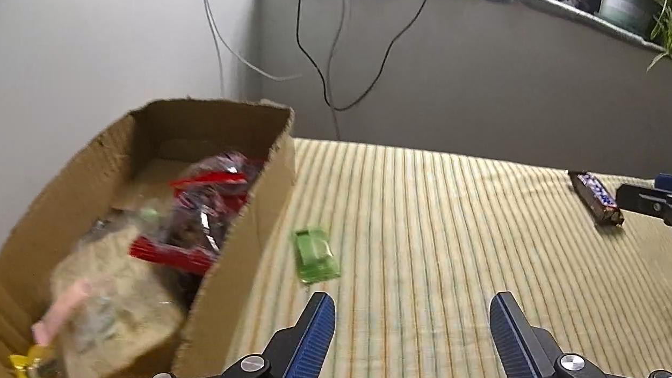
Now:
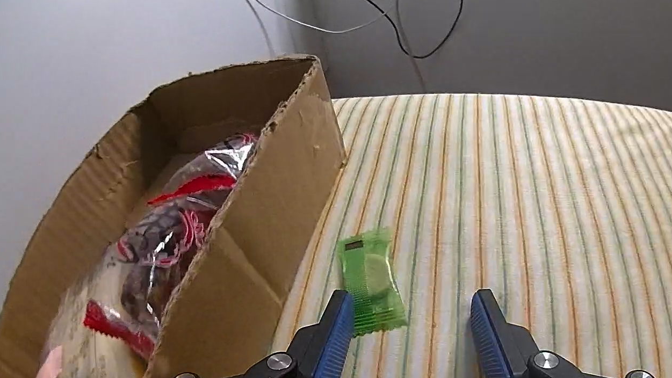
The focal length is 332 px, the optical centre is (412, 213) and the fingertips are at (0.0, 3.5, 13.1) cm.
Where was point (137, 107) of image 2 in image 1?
[136, 112]
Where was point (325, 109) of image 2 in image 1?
[292, 145]
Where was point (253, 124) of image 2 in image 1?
[230, 146]
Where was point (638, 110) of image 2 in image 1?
[500, 163]
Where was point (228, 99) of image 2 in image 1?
[216, 124]
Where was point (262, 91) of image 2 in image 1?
[245, 124]
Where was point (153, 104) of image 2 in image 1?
[148, 114]
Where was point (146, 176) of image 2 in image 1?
[132, 170]
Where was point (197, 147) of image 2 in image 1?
[181, 156]
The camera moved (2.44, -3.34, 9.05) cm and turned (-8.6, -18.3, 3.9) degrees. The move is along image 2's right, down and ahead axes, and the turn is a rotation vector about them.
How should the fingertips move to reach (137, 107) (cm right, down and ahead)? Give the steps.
Same point in image 1: (136, 112)
Lens distortion: large, but it mostly cancels out here
With the camera's turn undone = (136, 112) rotated by (8.6, 18.3, -3.9) degrees = (267, 92)
Shift in x = 267 - 137 = 130 px
Pixels from centre = 267 - 412 = -145 px
Depth = (focal length * move right - pixels from centre * move ahead) / shift = (332 * 2.44 - (-145) * 9.05) / 130 = (810.08 - (-1312.25)) / 130 = 2122.33 / 130 = 16.3 cm
Right of the camera ~ -19.3 cm
Down from the camera ~ -7.4 cm
Offset = (right, down, depth) - fingertips = (-19.3, -7.4, 16.3) - (0.0, 3.5, 13.1) = (-19.3, -10.9, 3.2) cm
Would closing now pinch that exact spot? no
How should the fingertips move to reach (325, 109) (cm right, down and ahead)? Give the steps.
Same point in image 1: (292, 145)
Lens distortion: too large to triangulate
Depth by eye ~ 15.2 cm
Right of the camera ~ -4.2 cm
Down from the camera ~ -5.0 cm
Offset = (right, down, depth) - fingertips = (-4.2, -5.0, 15.2) - (0.0, 3.5, 13.1) = (-4.2, -8.5, 2.1) cm
Would closing now pinch that exact spot? no
